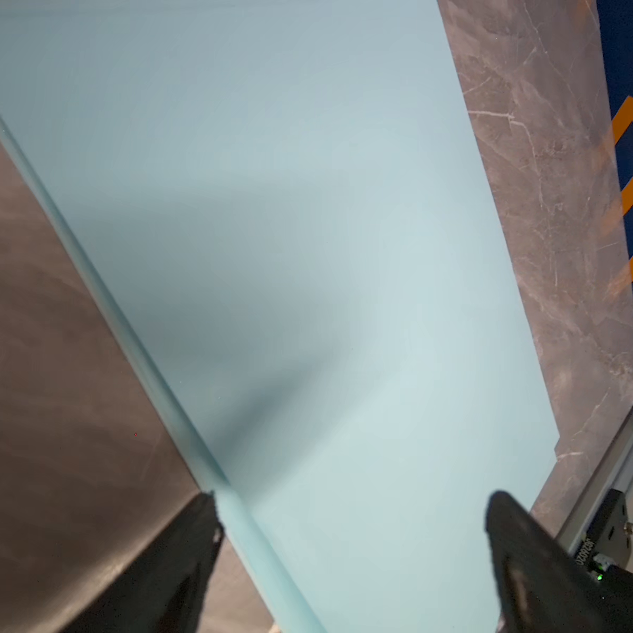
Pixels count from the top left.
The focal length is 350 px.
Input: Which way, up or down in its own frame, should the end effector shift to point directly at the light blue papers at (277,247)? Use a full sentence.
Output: In the gripper's own frame, pointing straight at the light blue papers at (277,247) requires the gripper to move up.
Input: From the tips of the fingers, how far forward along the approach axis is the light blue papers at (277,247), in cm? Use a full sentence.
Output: The approach depth from the fingertips to the light blue papers at (277,247) is about 7.1 cm.
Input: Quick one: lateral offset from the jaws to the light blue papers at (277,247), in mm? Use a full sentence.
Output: I need to move sideways to line up with the light blue papers at (277,247), and the move is 30 mm to the left.
